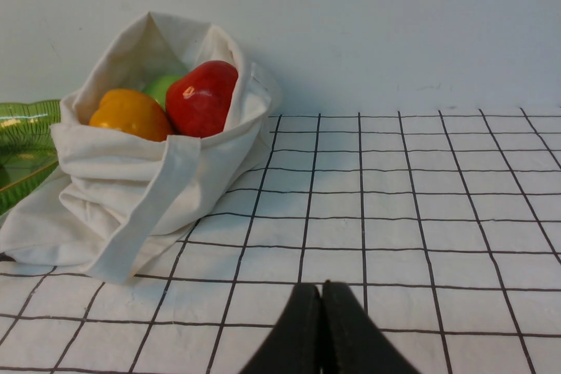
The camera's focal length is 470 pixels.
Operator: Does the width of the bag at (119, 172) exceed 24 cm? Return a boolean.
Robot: False
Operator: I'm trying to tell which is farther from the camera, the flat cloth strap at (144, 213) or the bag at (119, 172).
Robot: The bag
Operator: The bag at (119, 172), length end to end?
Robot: Roughly 25.4 cm
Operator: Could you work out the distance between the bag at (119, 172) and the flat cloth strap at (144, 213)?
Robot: Roughly 7.5 cm
